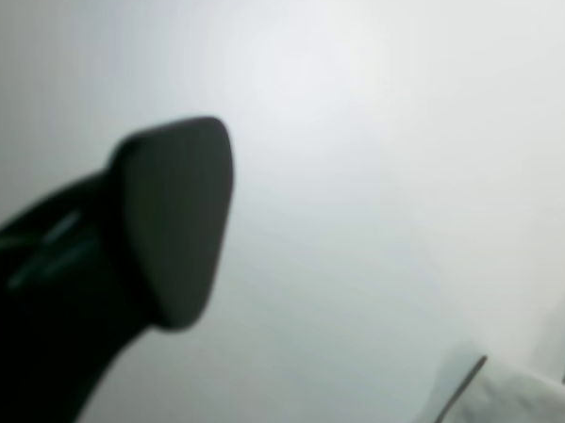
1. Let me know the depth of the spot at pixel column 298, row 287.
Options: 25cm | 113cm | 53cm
25cm
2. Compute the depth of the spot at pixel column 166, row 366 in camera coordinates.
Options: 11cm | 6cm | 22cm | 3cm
22cm
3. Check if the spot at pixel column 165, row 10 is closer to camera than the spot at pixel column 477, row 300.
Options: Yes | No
Yes
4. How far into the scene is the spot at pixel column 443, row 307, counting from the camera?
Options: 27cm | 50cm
27cm
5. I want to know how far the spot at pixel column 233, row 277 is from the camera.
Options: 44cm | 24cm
24cm
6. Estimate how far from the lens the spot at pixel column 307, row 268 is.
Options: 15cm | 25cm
25cm
